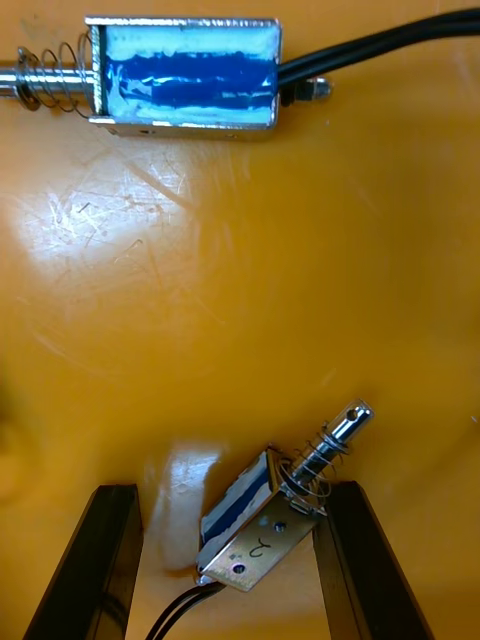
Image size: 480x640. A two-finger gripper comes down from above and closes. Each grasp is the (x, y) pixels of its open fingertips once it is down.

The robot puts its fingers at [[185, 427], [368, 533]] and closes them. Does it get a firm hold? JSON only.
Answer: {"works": true}

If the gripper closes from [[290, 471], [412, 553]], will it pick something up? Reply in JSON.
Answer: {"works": false, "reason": "finger_hits_object"}

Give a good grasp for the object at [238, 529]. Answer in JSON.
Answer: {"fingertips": [[230, 429], [339, 522]]}

